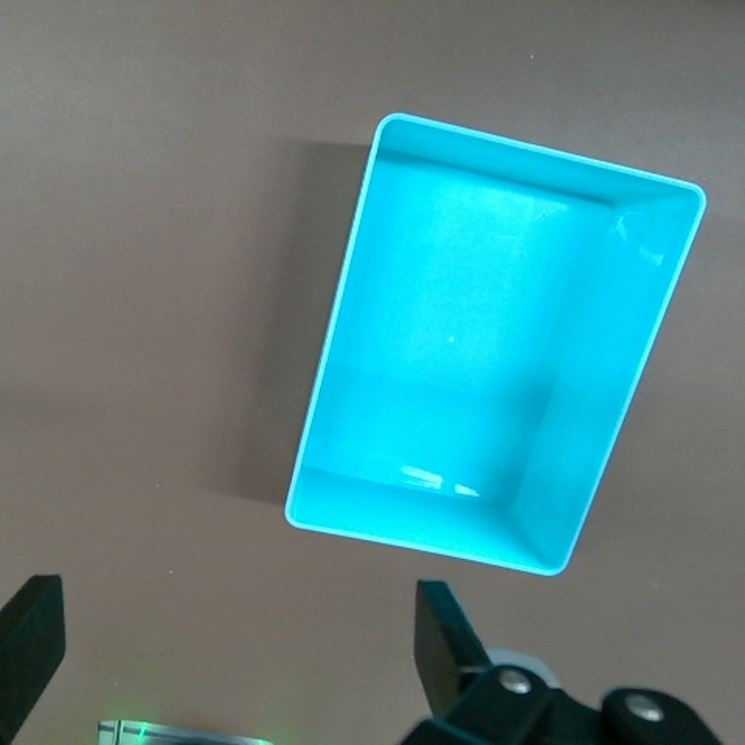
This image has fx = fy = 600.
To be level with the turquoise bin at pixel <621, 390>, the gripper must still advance 11.6 inches.
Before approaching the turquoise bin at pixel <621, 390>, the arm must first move 10.7 inches right and 0.5 inches up.
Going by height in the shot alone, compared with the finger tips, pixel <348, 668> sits lower.
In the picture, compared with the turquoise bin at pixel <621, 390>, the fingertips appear lower.
